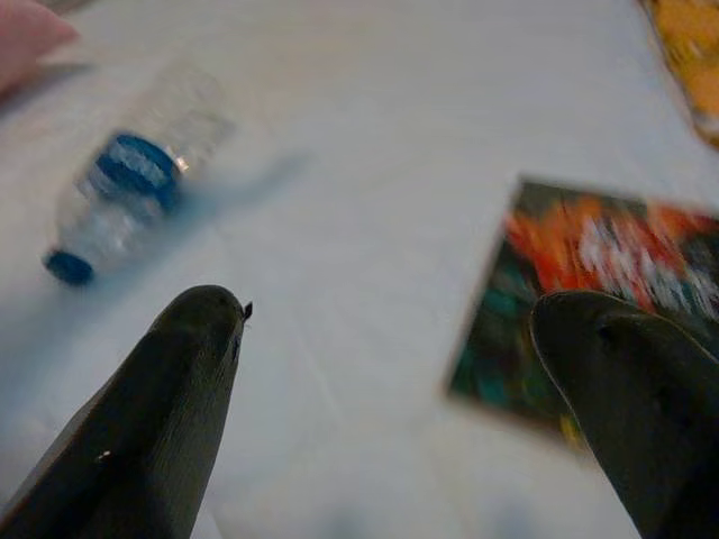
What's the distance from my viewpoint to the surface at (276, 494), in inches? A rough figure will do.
9 inches
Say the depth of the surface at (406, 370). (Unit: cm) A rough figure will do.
26 centimeters
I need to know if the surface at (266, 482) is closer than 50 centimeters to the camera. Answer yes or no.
yes
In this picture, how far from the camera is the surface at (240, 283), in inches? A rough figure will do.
12 inches
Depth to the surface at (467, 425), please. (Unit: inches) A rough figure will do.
9 inches
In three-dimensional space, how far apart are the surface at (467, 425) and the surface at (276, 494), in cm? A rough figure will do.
11 centimeters
